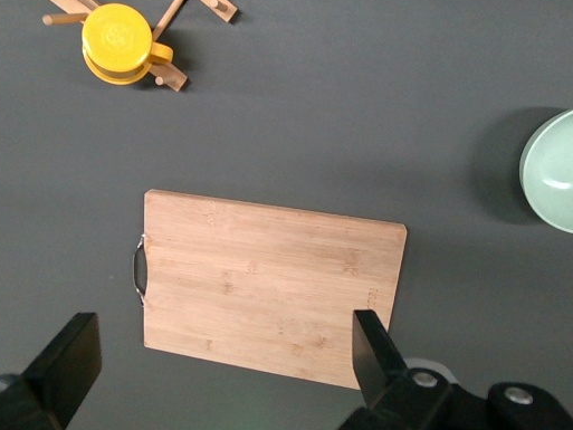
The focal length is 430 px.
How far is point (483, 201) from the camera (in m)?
0.50
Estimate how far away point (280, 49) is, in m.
0.50
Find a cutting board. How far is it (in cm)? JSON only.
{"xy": [257, 287], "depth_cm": 56.6}
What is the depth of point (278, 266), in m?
0.55
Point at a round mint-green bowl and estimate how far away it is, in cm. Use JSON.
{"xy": [565, 156], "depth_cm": 46.8}
